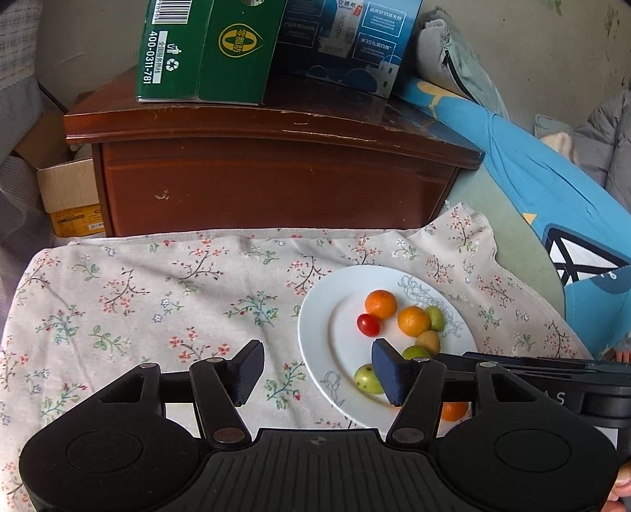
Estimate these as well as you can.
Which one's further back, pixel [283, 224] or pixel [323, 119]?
pixel [283, 224]
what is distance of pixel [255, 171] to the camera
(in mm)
302
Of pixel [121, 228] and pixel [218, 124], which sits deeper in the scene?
pixel [121, 228]
